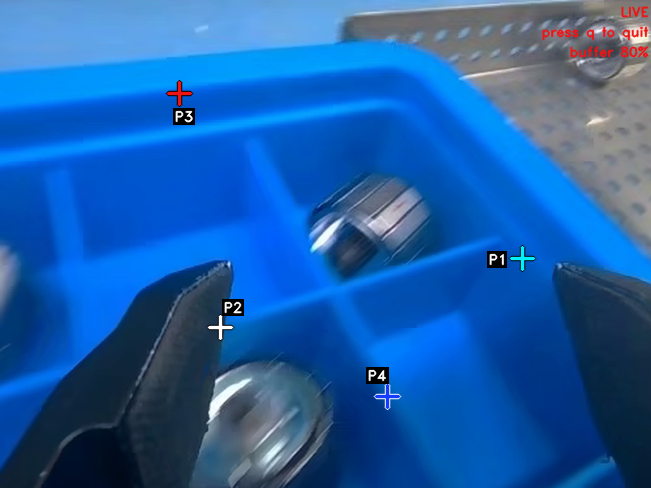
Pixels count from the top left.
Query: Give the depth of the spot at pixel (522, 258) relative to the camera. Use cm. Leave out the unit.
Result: 13.7
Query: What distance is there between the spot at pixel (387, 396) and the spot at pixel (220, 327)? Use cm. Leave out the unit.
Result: 3.8
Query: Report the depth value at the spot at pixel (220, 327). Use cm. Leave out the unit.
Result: 10.0
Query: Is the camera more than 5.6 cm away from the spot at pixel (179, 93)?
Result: yes
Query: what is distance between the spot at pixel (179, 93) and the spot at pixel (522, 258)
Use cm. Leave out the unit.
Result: 10.1
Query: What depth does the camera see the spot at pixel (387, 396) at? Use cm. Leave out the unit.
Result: 10.7
